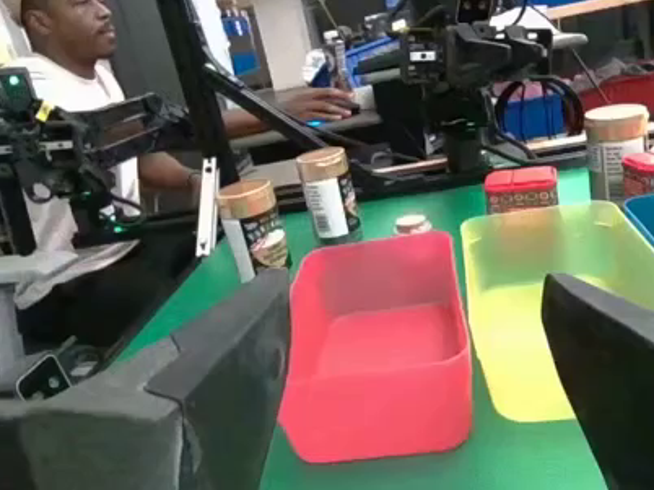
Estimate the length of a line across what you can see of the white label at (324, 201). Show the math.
Real size ≈ 6.8 cm
Opposite edges: (320, 181), (331, 237)
Size in the image = √((331 − 320)² + (237 − 181)²) = 57 px
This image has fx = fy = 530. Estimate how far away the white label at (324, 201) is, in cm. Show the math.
Depth = focal length × real size ÷ size in the image = 530 × 6.8 ÷ 57 = 63.2 cm
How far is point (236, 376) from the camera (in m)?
0.077
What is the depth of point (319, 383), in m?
0.283
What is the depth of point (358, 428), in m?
0.297
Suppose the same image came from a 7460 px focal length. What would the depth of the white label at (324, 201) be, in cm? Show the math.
Depth = focal length × real size ÷ size in the image = 7460 × 6.8 ÷ 57 = 890.0 cm
